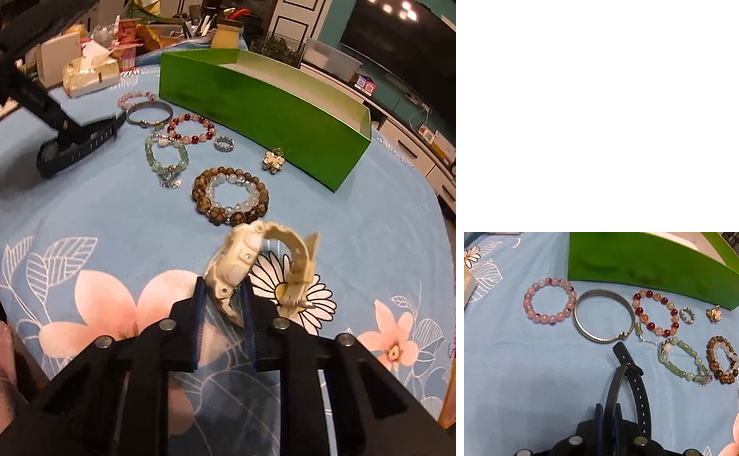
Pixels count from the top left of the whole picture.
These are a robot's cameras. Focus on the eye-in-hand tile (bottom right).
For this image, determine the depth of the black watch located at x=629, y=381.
0.136 m.
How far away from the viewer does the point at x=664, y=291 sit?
0.197 m.
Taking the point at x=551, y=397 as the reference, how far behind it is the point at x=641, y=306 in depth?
0.055 m.
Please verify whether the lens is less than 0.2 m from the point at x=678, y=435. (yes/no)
Yes.
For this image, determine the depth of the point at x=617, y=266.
0.160 m.
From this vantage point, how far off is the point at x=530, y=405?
0.117 m.
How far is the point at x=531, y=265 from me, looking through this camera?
0.176 m.
